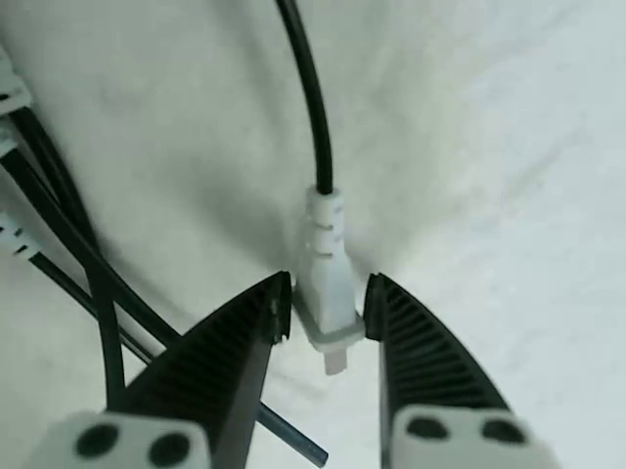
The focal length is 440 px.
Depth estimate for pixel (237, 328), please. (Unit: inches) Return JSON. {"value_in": 4.2}
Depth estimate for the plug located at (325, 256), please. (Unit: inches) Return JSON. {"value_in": 4.3}
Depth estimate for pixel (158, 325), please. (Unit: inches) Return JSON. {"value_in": 5.2}
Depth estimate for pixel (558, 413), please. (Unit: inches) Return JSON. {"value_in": 5.9}
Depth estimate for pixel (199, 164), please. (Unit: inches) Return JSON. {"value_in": 4.5}
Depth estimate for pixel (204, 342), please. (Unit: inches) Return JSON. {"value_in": 4.0}
